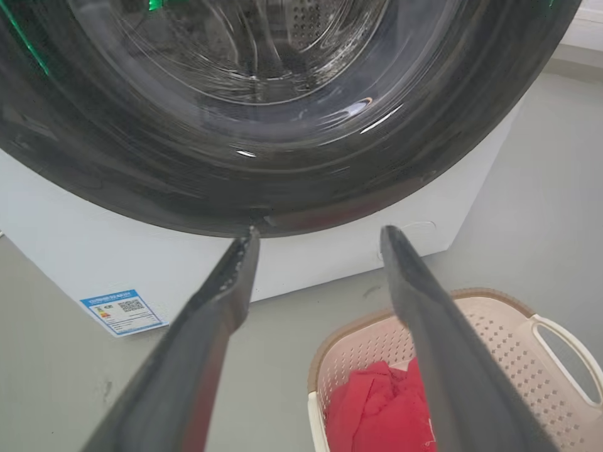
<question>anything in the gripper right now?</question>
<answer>no, it's empty</answer>
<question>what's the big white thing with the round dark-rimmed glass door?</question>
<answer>a front-loading washing machine</answer>
<question>nearer the camera? the point at (x=109, y=316) or the point at (x=107, y=45)</question>
<answer>point at (x=107, y=45)</answer>
<question>Can you tell how far the basket near (x=505, y=338) is from the camera in cm?</question>
<answer>40.0</answer>
<question>Depth to the point at (x=292, y=223), please. (in cm)</question>
<answer>36.2</answer>
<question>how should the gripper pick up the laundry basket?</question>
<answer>Grip it by the rim or the side handle and lift it slowly so it stays level.</answer>
<question>From the basket near (x=505, y=338), how far is the point at (x=286, y=404) in cm?</question>
<answer>32.7</answer>
